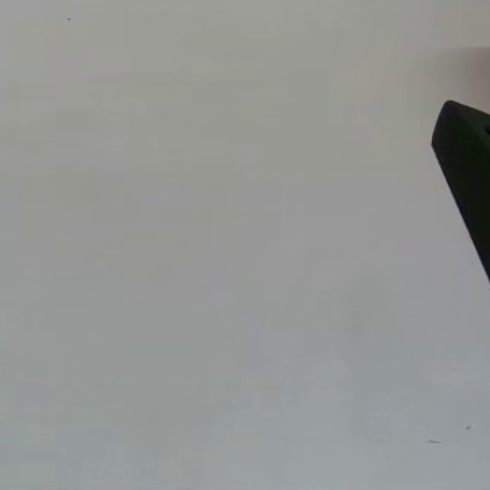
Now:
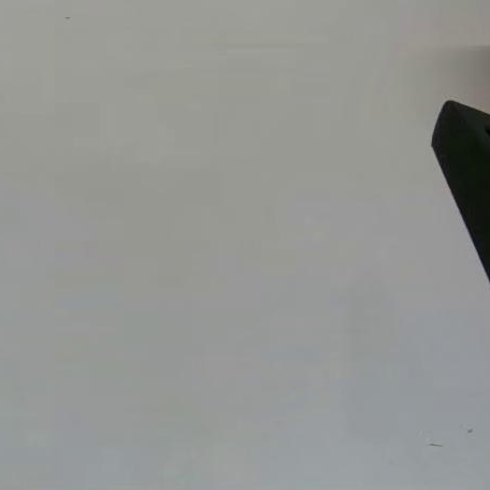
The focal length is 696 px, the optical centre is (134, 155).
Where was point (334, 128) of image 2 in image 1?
[333, 128]
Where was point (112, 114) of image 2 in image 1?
[112, 114]
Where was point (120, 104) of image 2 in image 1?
[120, 105]
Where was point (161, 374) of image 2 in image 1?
[160, 373]
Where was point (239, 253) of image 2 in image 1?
[238, 252]
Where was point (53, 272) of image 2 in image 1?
[52, 271]
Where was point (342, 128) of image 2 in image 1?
[341, 129]
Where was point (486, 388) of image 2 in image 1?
[484, 387]
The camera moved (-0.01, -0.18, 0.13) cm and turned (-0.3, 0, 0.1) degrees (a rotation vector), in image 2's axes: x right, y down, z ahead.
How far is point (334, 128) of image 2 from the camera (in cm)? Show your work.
Same point in image 1: (333, 128)
Lens distortion: small
Corrected for the turn = (333, 128) rotated by (0.3, 0, -0.1) degrees = (333, 124)
Shift in y = 124 − 128 = -4 px, too small to triangulate
Depth ≈ 42.1 cm
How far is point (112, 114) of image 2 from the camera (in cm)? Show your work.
Same point in image 1: (112, 114)
Lens distortion: small
Corrected for the turn = (112, 114) rotated by (0.3, 0, -0.1) degrees = (112, 110)
Shift in y = 110 − 114 = -4 px, too small to triangulate
Depth ≈ 43.6 cm
